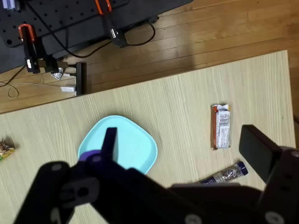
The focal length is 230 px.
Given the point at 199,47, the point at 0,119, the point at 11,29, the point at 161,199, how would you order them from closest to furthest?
1. the point at 161,199
2. the point at 11,29
3. the point at 0,119
4. the point at 199,47

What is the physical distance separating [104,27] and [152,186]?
1.627 feet

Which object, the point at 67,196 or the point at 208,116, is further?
the point at 208,116

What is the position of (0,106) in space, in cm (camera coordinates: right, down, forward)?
(-87.1, -3.5, 128.0)

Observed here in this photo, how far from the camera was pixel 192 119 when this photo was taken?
614 millimetres

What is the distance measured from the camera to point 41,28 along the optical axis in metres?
0.51

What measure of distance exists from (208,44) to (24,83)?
1067mm

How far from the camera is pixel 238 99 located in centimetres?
61.0

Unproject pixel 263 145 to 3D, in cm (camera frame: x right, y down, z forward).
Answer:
(6.4, 1.9, 13.2)

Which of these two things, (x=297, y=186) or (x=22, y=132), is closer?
(x=297, y=186)

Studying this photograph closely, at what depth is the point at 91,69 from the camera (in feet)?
4.19

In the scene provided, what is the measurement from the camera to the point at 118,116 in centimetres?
56.7

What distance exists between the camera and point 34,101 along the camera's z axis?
128.9 cm

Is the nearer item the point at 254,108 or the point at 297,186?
the point at 297,186

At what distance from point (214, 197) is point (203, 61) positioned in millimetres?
1289

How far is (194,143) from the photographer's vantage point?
0.63 meters

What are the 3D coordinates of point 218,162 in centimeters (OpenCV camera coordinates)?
(19.2, 14.1, 64.7)

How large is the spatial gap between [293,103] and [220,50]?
54.7 centimetres

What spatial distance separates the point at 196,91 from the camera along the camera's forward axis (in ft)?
1.96

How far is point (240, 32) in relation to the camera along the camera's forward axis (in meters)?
1.28

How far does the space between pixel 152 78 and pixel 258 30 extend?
2.097ft

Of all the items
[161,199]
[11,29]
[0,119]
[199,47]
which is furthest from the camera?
[199,47]

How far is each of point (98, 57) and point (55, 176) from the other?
1.24 meters
